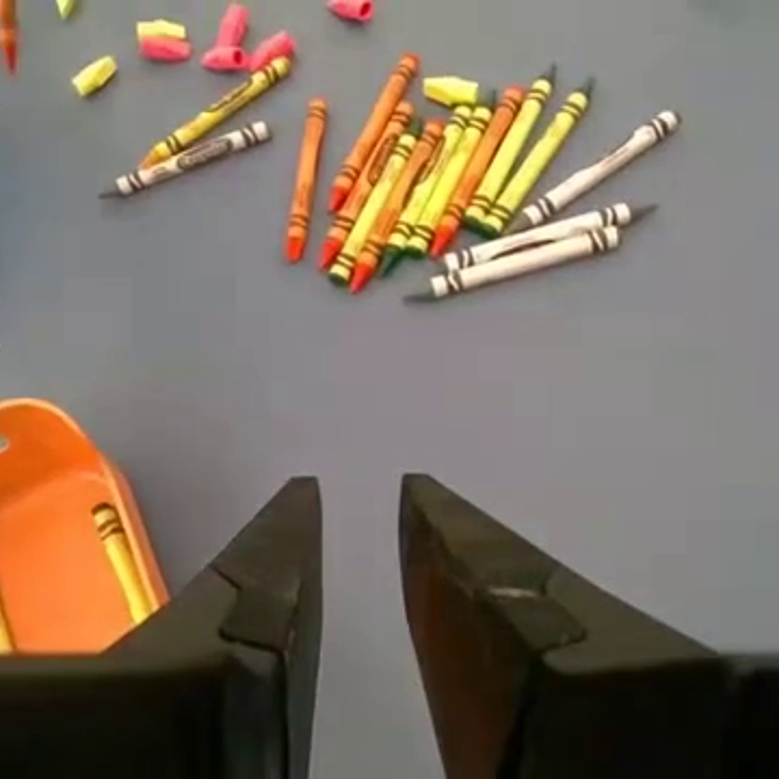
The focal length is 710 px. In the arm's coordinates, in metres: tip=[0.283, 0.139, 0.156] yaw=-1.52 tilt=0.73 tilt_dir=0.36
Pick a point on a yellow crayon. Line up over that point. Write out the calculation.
Yellow crayon: pixel (576, 104)
Going straight down, the gripper lands at: (450, 578)
Offset right in the picture ≈ 0.066 m
Offset up in the picture ≈ 0.200 m
Picture right, in the arm's axes = (cos(yaw), sin(yaw)) = (cos(-1.52), sin(-1.52)) = (0.051, -0.999)
Picture up, in the arm's axes = (-sin(yaw), cos(yaw)) = (0.999, 0.051)
Move = offset right * picture right + offset up * picture up = 0.066 * (0.051, -0.999) + 0.200 * (0.999, 0.051) = (0.203, -0.056) m
New position = tip + move = (0.283, 0.139) + (0.203, -0.056) = (0.486, 0.083) m
Distance to move = sqrt(0.203^2 + (-0.056)^2) = 0.211 m
Lined up already (within 0.02 m)? 0.211 >= 0.02, so no
